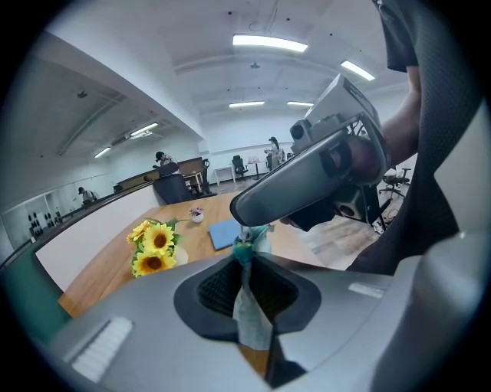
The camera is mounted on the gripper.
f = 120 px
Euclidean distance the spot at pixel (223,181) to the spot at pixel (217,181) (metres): 0.31
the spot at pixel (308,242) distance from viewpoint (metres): 1.29
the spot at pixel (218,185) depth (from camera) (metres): 5.05
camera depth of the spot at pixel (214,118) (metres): 4.40
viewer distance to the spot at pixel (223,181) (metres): 5.23
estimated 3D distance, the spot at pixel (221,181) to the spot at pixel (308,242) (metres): 4.52
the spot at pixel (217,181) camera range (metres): 5.04
